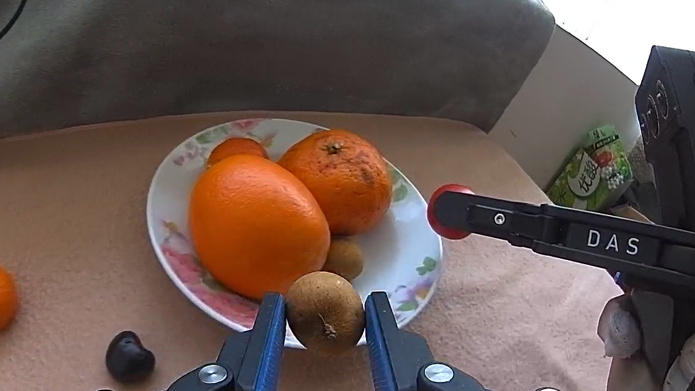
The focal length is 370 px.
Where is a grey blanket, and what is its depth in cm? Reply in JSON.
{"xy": [187, 16], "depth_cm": 20.4}
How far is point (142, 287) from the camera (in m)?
0.182
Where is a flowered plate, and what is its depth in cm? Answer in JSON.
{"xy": [163, 223], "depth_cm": 18.4}
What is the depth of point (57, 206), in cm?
19.4
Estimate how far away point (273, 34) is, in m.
0.249
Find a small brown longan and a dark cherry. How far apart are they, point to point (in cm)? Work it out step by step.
Small brown longan: at (325, 311), depth ~ 11.5 cm
Dark cherry: at (130, 354), depth ~ 14.0 cm
Difference in the image plane ~ 9.3 cm
Depth difference = 14.0 - 11.5 = 2.5 cm
Total distance = sqrt(difference in the image plane**2 + depth difference**2) = sqrt(9.3**2 + 2.5**2) = 9.6 cm
